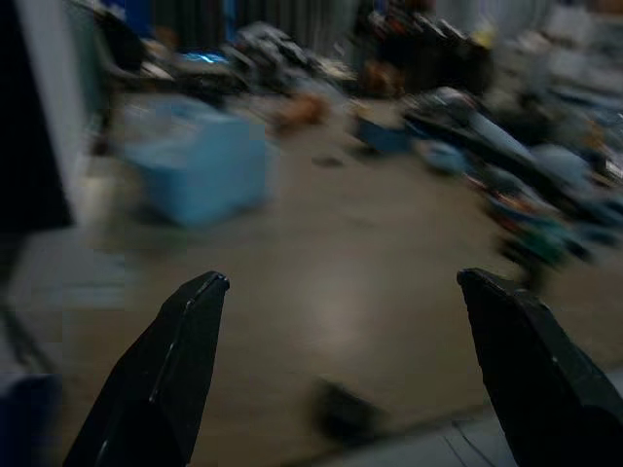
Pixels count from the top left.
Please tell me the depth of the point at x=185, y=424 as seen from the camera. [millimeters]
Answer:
Somewhere near 74 millimeters.
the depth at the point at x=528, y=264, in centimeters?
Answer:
30.5 centimeters from the camera.
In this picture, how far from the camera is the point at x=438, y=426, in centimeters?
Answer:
Estimated at 19.1 centimeters.
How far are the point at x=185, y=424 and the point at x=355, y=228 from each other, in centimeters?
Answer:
Best guess: 27.7 centimeters.
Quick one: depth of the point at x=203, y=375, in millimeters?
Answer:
That's 87 millimeters.
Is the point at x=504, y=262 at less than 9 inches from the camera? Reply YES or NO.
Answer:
NO
